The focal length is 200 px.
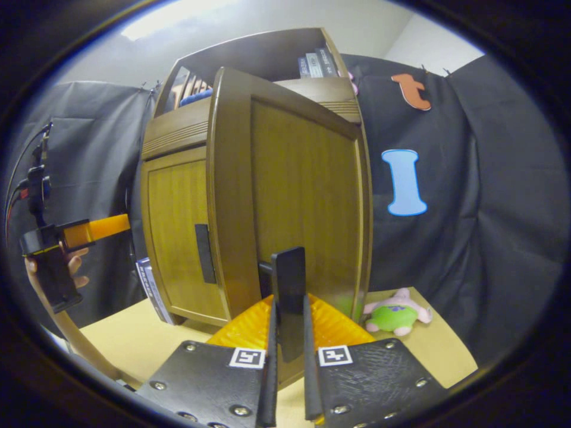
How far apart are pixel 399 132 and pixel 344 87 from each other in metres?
0.503

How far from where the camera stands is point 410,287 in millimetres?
672

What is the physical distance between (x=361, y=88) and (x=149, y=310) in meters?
1.446

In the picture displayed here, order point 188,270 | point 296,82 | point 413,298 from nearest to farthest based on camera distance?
point 296,82 → point 188,270 → point 413,298

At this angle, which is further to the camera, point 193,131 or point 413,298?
point 413,298

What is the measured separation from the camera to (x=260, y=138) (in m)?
0.148

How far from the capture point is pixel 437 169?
1.978 feet

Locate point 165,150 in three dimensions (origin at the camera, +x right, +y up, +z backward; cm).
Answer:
(-29.7, 18.2, -38.0)

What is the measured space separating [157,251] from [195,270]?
5.36 inches

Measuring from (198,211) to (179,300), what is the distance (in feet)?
1.022

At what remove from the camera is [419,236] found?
2.149ft

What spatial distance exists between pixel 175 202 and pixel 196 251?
0.140 m

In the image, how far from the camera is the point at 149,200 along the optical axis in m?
0.406

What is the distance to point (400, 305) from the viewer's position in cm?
41.5

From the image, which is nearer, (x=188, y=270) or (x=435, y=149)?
(x=188, y=270)

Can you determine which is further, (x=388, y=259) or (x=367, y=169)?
(x=388, y=259)

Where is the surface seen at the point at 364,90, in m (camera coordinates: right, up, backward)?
(0.362, 0.652, -0.648)

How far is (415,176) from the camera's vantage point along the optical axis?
0.639m

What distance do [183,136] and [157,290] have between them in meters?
0.512

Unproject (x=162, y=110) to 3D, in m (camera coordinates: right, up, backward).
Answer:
(-0.391, 0.375, -0.424)

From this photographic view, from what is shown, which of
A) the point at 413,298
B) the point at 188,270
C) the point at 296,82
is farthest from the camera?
the point at 413,298

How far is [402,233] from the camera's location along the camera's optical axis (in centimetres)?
67.6

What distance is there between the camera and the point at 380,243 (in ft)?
2.324
